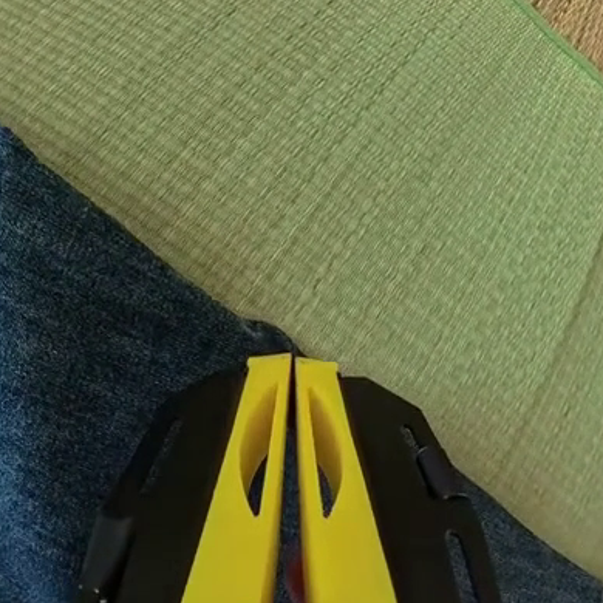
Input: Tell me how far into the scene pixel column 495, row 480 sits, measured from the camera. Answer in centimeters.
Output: 22.6
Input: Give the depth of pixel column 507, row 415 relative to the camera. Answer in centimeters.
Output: 23.4
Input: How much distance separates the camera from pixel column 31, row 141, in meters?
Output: 0.191
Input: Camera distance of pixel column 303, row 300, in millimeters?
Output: 214
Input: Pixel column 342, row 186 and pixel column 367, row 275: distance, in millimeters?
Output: 50
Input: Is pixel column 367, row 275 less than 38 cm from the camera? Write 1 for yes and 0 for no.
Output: 1
